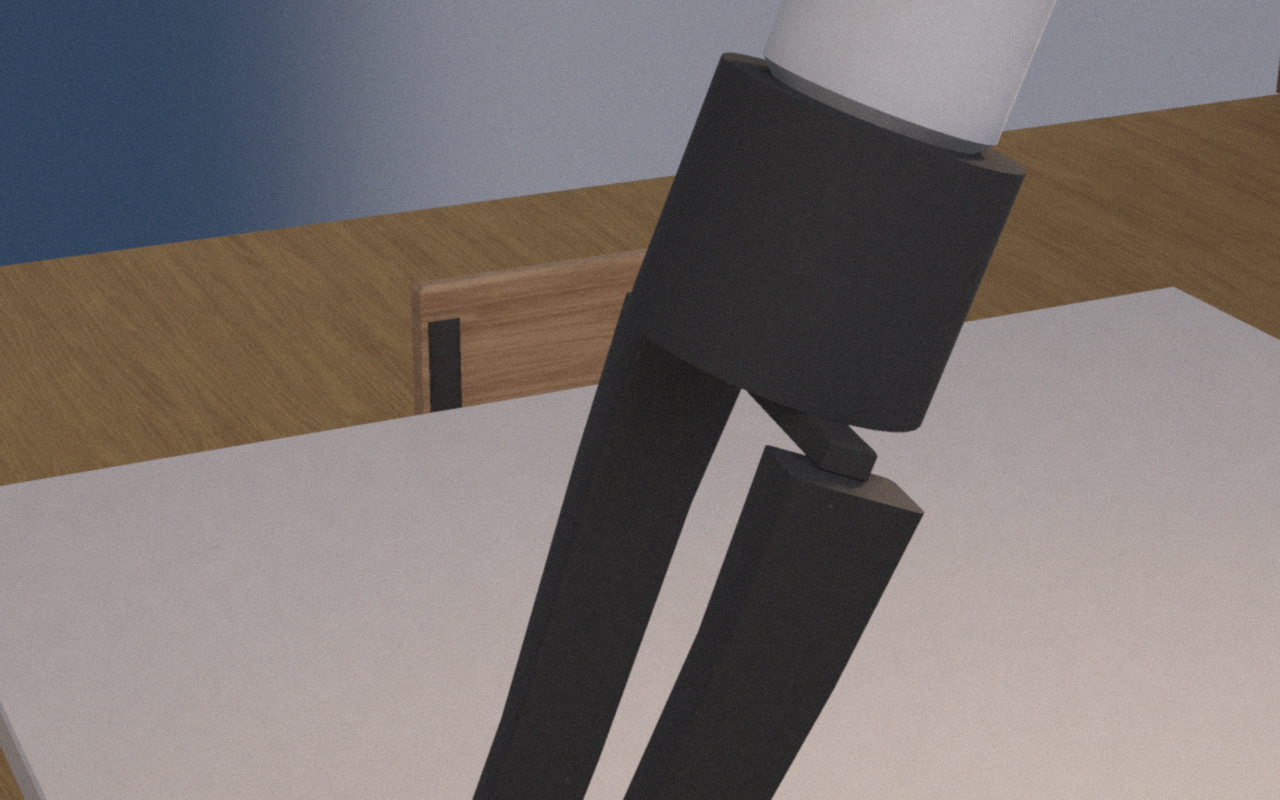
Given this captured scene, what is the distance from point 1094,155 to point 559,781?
4974 mm

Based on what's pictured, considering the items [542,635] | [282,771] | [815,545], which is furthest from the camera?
[282,771]

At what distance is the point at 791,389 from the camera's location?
1.475 feet

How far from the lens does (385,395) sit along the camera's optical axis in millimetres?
4062

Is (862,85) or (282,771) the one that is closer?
(862,85)

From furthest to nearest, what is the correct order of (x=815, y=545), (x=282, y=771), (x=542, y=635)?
(x=282, y=771), (x=542, y=635), (x=815, y=545)

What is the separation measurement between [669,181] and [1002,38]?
474.4cm

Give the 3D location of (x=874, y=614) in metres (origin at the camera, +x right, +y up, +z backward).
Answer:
(0.132, -0.121, -1.384)

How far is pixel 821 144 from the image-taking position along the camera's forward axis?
440mm

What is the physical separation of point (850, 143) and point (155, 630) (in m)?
0.988

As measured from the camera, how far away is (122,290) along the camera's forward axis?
4.529 meters

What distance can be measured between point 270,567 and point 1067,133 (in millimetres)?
4311

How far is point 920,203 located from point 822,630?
0.258 feet

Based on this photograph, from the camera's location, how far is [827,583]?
438 millimetres

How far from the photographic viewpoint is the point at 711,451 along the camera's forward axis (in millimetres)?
525

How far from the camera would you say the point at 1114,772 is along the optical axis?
1.226 metres

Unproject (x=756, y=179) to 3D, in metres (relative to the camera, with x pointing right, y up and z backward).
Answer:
(0.021, 0.040, -0.446)

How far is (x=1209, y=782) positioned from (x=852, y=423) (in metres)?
0.822

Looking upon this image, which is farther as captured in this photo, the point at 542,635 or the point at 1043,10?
the point at 542,635

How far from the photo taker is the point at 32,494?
60.17 inches

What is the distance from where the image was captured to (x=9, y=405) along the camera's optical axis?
4.014 meters

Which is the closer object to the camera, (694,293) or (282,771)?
(694,293)

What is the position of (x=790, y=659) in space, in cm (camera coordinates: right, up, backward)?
(2.7, -4.7, -44.3)
